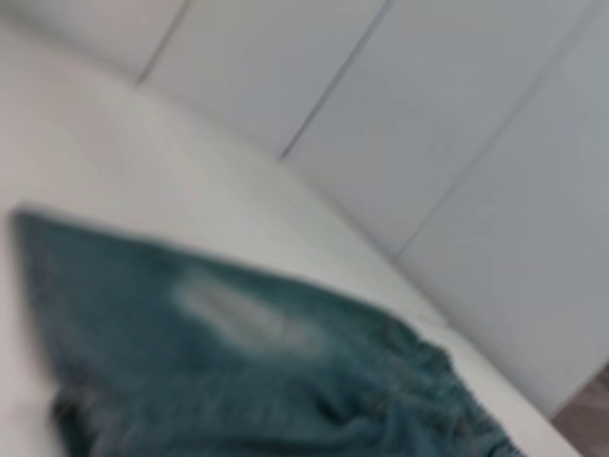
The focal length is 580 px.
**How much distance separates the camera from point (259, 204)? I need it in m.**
Around 0.885 metres.

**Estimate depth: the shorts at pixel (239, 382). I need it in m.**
Around 0.367 metres.

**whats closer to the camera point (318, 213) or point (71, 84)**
Point (71, 84).

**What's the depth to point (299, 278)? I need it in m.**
Around 0.686 metres.

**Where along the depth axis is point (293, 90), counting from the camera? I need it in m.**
Around 1.257 metres.

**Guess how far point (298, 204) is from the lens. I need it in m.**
Around 1.069 metres.

